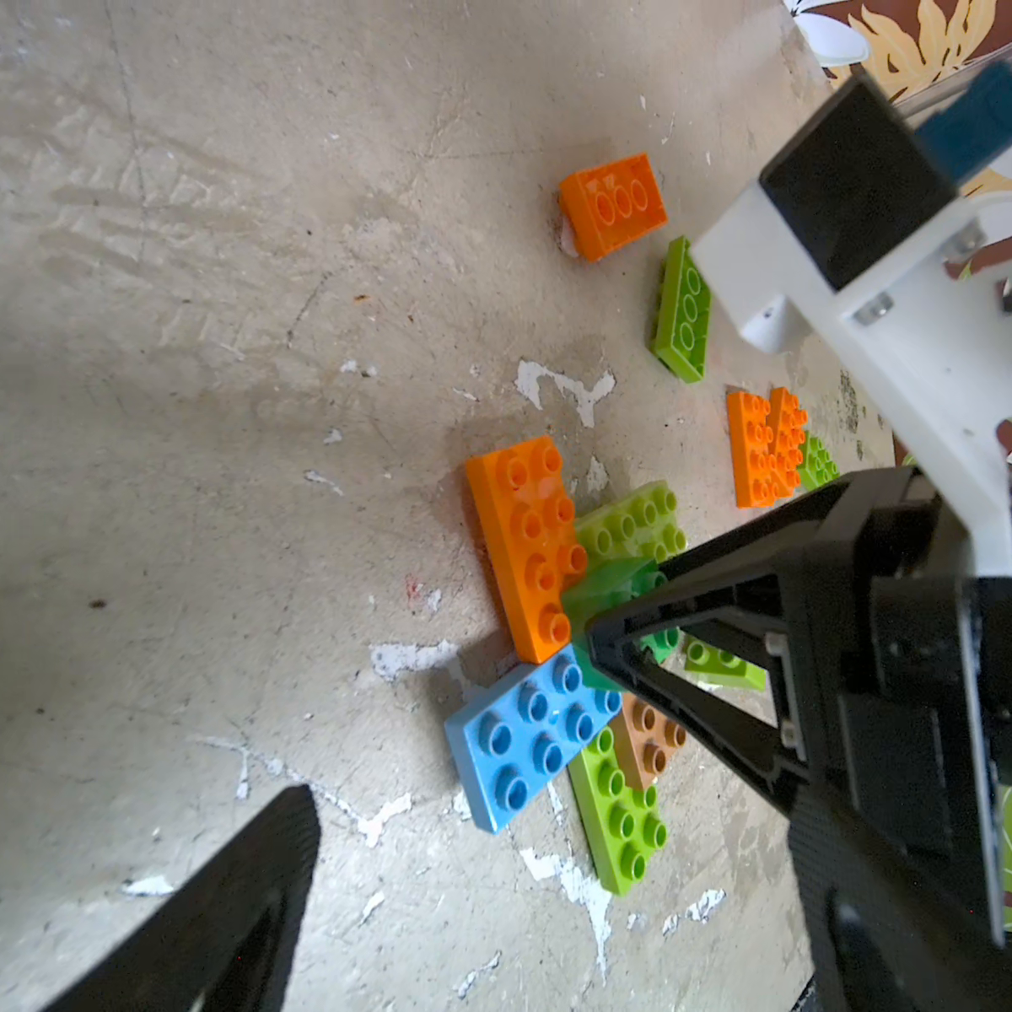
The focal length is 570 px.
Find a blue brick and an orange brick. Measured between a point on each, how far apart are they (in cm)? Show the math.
Blue brick: at (539, 714), depth ~ 17.8 cm
Orange brick: at (522, 503), depth ~ 18.5 cm
Offset in the image plane ~ 6.2 cm
Depth offset = 18.5 - 17.8 = 0.7 cm
Straight-line distance = sqrt(offset in the image plane**2 + depth offset**2) = sqrt(6.2**2 + 0.7**2) = 6.2 cm
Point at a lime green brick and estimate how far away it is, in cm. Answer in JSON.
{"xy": [623, 824], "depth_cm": 21.4}
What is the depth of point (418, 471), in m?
0.17
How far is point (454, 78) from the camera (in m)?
0.20
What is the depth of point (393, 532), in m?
0.17
